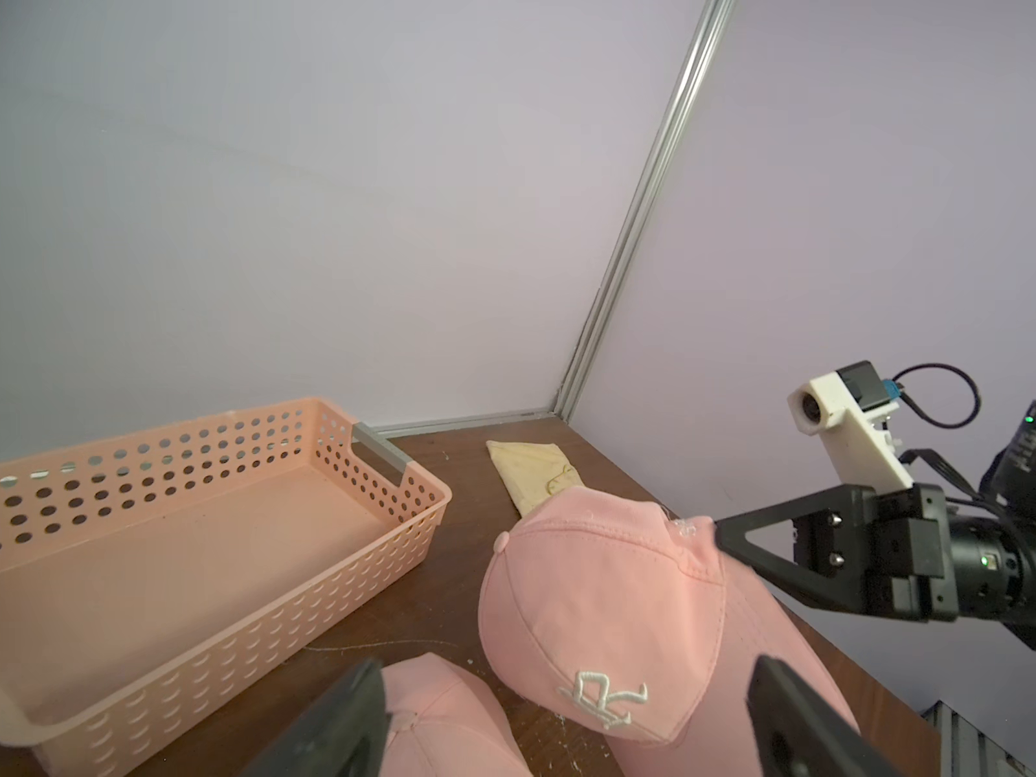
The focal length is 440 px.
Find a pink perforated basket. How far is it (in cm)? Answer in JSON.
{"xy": [147, 562], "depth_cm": 35.3}
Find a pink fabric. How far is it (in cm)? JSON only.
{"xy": [614, 592], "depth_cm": 22.3}
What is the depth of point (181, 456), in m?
0.390
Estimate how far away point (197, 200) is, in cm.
38.1
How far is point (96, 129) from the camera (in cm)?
32.3
